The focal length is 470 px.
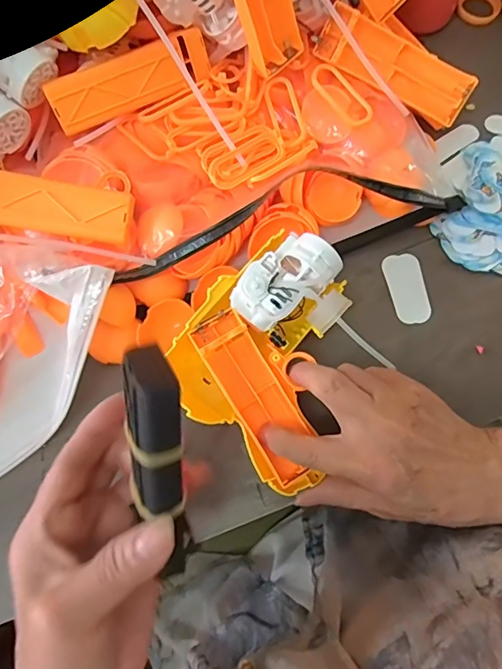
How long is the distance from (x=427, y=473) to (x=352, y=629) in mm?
88

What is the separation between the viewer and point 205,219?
30.2 centimetres

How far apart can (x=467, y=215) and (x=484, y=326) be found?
0.081m

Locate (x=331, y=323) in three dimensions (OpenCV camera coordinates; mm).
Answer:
(52, -7, 303)

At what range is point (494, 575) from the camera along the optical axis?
21.9 cm

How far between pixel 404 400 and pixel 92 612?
7.15 inches

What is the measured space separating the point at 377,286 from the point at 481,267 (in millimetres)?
73

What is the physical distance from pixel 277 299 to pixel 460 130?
0.692 feet

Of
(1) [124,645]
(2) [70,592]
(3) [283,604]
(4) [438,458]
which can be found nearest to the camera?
(2) [70,592]

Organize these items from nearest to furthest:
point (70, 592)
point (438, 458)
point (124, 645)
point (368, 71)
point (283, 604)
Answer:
point (70, 592) → point (124, 645) → point (438, 458) → point (283, 604) → point (368, 71)

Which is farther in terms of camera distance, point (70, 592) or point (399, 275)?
point (399, 275)

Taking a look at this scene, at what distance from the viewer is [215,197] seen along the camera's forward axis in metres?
0.316

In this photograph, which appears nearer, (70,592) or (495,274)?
(70,592)

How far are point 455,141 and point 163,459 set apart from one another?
329mm

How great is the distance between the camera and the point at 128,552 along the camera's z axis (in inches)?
7.52

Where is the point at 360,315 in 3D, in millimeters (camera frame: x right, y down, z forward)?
(77, -14, 328)

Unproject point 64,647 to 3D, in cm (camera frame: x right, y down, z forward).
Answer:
(-7.1, 11.9, 17.7)

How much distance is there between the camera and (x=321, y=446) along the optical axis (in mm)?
260

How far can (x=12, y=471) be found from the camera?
302 millimetres

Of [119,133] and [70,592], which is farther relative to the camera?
[119,133]

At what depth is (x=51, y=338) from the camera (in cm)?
33.2

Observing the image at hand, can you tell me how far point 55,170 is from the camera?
0.991 ft

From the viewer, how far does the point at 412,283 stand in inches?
13.13
